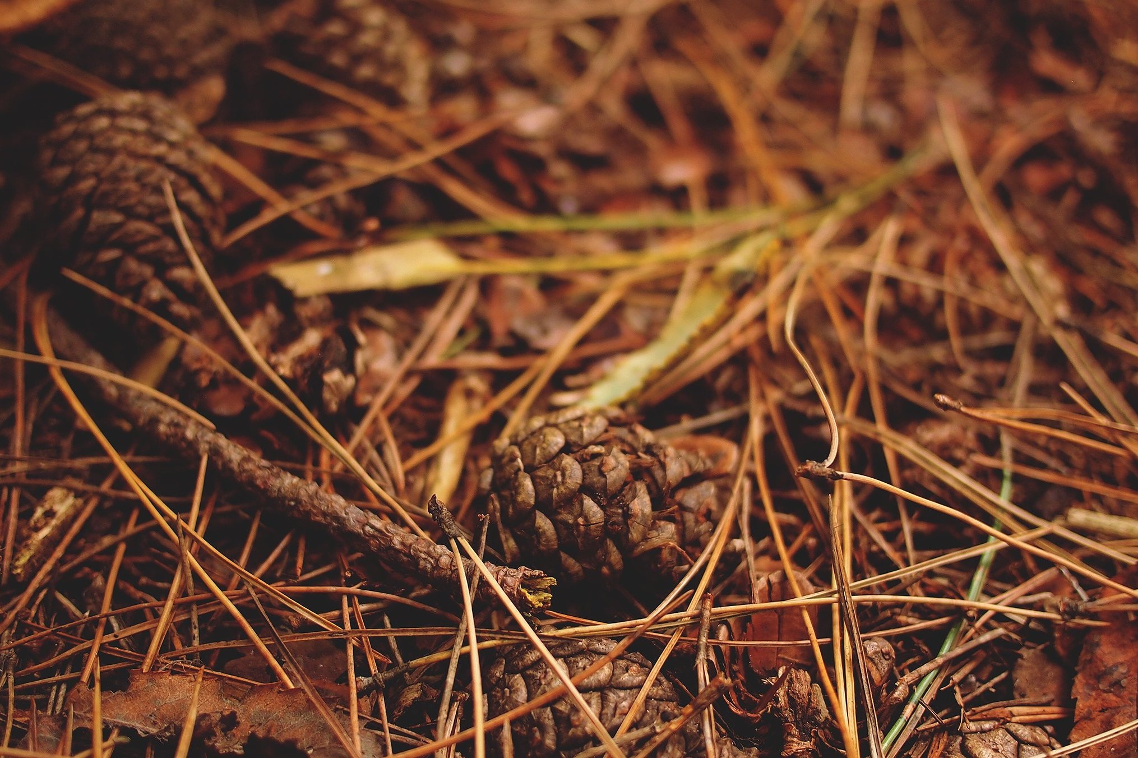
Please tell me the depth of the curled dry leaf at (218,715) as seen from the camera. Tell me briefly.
12.6 centimeters, roughly.

